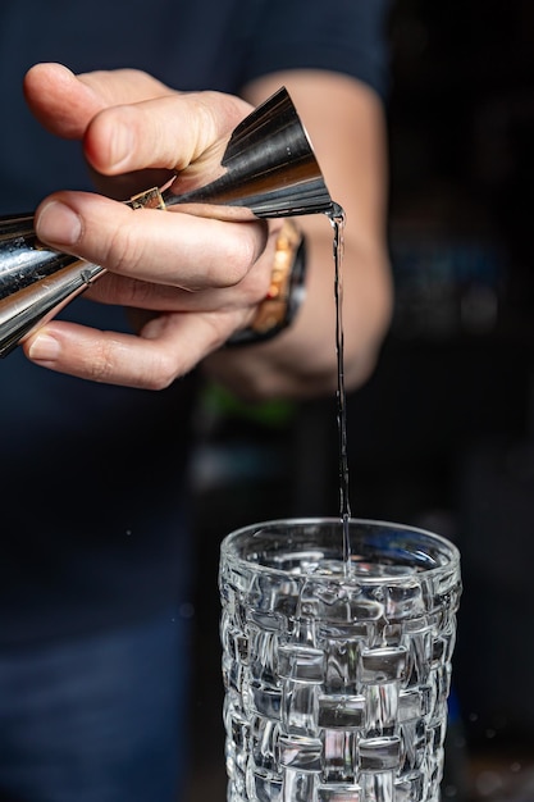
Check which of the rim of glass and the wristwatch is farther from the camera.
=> The farther one is the wristwatch.
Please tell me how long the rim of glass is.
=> around 7.7 centimetres
